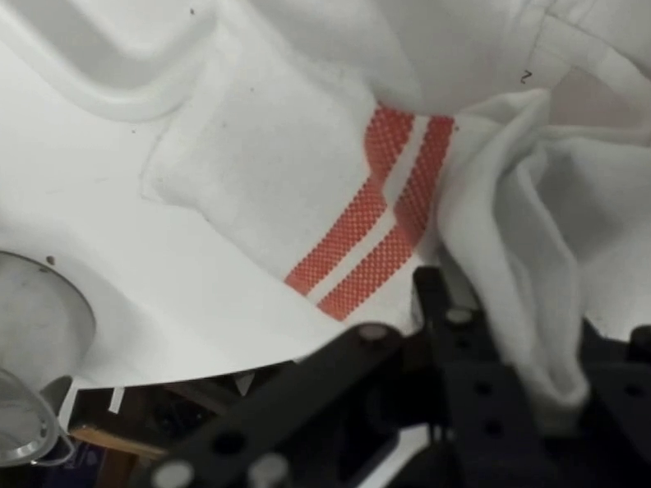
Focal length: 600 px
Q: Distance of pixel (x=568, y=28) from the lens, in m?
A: roughly 0.210 metres
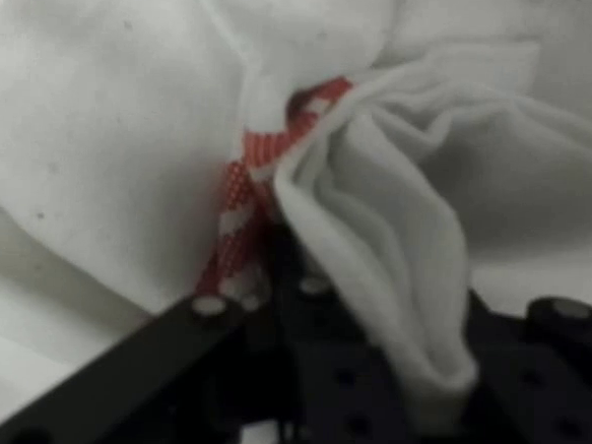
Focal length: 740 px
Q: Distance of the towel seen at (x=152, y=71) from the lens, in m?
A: roughly 0.153 metres
